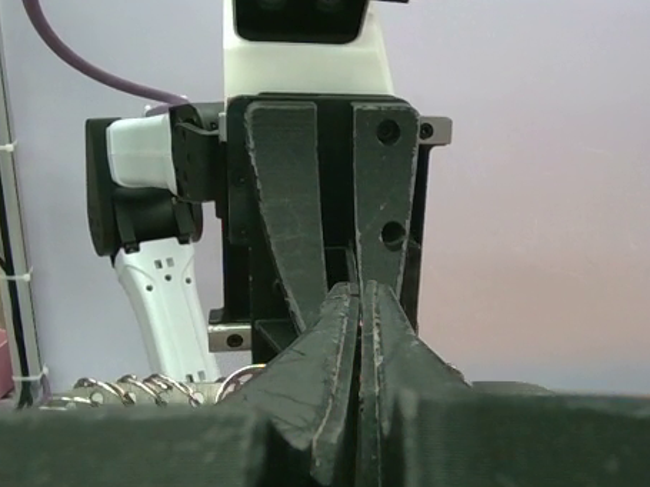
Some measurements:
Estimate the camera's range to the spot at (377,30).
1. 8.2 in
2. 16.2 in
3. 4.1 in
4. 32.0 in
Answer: 1
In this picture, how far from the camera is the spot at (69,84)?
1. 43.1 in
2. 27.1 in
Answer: 2
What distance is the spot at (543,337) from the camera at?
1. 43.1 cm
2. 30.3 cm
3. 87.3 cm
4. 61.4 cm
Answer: 3
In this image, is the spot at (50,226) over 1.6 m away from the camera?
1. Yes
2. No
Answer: 2
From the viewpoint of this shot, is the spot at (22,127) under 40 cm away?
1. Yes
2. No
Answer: 2
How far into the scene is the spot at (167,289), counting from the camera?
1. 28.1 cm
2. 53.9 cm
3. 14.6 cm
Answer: 2
